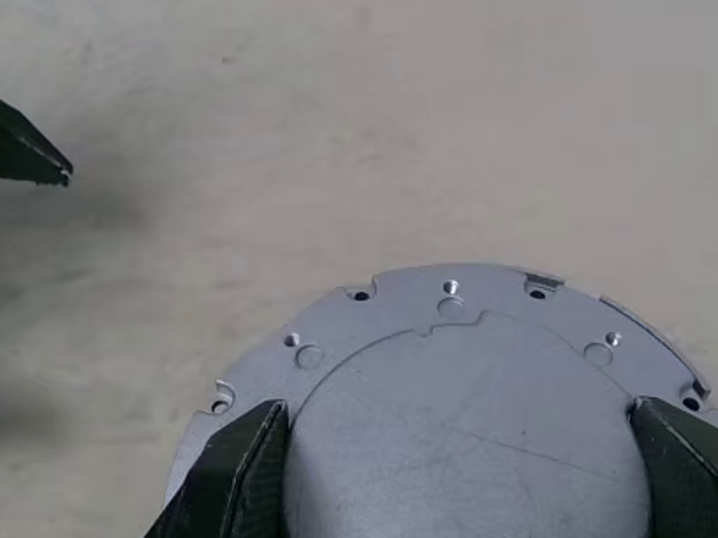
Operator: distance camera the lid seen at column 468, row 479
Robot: 4 in.
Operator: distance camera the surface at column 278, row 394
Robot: 4 in.
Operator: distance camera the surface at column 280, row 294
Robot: 7 in.
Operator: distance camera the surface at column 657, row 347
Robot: 4 in.
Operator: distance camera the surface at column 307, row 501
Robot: 4 in.
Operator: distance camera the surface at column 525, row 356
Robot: 4 in.
